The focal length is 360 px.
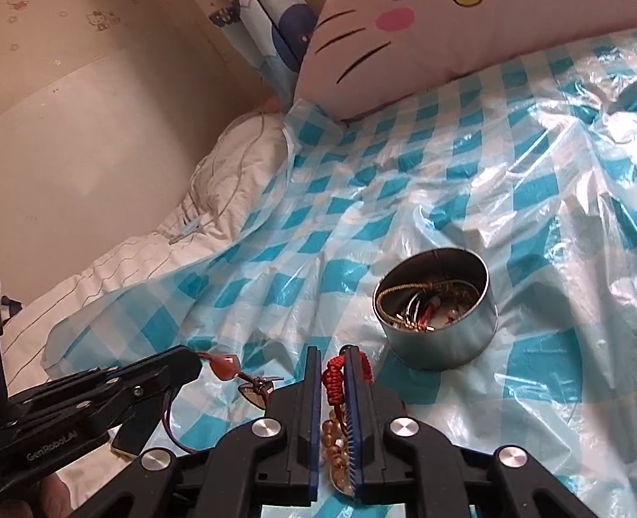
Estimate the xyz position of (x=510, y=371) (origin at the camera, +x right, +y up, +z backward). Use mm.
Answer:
(133, -78, -214)

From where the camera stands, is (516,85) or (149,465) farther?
(516,85)

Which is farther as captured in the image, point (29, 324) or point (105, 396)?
point (29, 324)

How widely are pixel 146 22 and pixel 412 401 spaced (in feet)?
4.602

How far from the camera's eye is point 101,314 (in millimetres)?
396

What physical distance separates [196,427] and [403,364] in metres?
0.242

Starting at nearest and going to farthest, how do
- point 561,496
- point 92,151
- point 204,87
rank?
point 561,496
point 92,151
point 204,87

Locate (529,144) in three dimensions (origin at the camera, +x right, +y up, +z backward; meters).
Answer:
(0.282, 0.156, -0.399)

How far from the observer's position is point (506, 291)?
0.271 meters

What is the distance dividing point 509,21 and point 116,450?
1047 millimetres

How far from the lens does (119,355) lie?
1.372 feet

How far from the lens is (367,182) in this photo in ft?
2.169

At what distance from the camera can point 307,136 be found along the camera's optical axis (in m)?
0.899

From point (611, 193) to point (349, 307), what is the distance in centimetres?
27.6

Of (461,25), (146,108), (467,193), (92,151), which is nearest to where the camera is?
(467,193)

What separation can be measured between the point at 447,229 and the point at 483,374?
0.198 m

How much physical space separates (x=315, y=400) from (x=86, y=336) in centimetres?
40.8

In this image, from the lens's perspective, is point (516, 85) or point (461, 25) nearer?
point (516, 85)

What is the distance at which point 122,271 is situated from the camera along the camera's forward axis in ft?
2.012

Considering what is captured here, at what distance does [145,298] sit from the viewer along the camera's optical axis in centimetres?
46.5

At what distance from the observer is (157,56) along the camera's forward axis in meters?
1.004

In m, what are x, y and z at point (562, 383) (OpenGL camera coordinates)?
(0.160, -0.081, -0.184)

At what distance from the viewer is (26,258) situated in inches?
24.98
